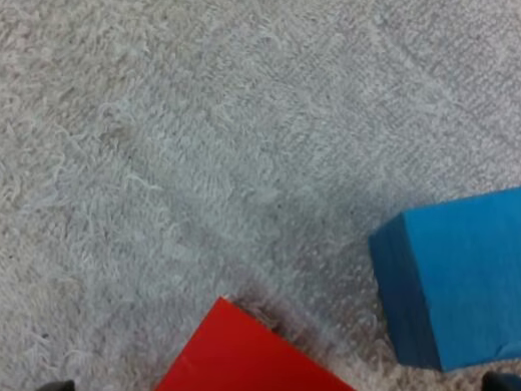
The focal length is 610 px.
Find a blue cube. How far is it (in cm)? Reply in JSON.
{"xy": [467, 268], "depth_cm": 14.2}
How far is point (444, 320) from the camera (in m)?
0.14
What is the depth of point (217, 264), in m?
0.19
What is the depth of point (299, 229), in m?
0.19
